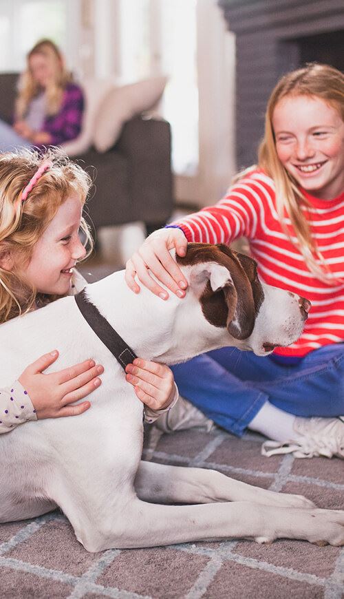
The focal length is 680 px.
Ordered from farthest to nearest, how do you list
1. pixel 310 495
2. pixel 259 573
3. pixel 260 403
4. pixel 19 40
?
pixel 19 40 → pixel 260 403 → pixel 310 495 → pixel 259 573

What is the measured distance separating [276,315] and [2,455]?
64 centimetres

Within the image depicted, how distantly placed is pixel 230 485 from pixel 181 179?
5.14 m

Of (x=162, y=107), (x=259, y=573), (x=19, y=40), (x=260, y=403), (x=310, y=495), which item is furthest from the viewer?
(x=19, y=40)

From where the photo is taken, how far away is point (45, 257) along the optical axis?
5.09ft

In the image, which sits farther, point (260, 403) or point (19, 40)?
point (19, 40)

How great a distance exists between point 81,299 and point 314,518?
66cm

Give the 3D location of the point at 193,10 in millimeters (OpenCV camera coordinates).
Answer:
(196, -2607, 6098)

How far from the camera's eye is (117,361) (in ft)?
4.50

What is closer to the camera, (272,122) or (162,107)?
(272,122)

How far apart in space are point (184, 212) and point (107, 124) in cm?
184

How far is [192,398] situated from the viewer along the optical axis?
6.64ft

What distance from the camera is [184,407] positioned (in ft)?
6.61

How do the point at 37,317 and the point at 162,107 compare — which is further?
the point at 162,107

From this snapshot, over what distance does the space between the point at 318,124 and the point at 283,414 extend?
2.72 ft

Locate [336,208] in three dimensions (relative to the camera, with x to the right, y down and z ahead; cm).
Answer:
(48, -27, 198)

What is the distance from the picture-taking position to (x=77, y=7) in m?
7.66

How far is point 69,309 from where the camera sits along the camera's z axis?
1376 mm

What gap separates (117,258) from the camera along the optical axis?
432 centimetres

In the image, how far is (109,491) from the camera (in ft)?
4.30

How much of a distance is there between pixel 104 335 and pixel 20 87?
3943 millimetres

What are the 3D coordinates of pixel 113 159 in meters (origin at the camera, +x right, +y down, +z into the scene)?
(-0.37, -0.89, 4.27)

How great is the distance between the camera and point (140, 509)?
4.33ft
